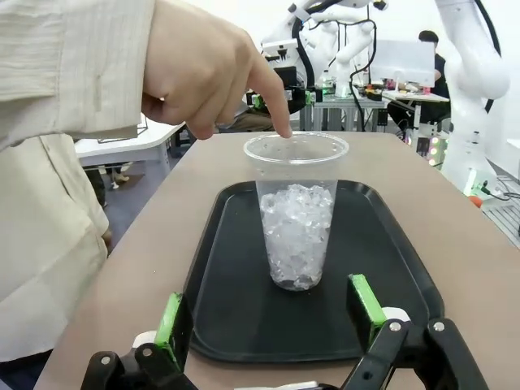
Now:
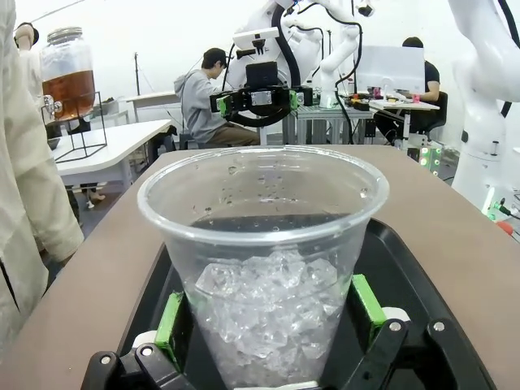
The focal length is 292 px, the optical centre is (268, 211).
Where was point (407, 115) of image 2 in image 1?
[418, 106]
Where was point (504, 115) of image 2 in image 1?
[487, 110]
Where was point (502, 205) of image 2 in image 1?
[484, 187]
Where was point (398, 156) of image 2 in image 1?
[396, 142]
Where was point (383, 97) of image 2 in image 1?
[395, 89]
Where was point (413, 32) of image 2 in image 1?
[427, 26]
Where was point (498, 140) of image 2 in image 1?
[479, 131]
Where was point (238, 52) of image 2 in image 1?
[266, 57]
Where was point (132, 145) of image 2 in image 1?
[171, 130]
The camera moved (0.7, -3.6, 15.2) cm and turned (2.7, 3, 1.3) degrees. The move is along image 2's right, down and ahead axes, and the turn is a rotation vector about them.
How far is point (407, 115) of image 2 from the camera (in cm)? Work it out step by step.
In image 1: (418, 106)
Lens distortion: too large to triangulate
Depth ≈ 219.3 cm
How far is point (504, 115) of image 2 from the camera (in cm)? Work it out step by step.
In image 1: (487, 110)
Lens distortion: too large to triangulate
Depth ≈ 51.2 cm
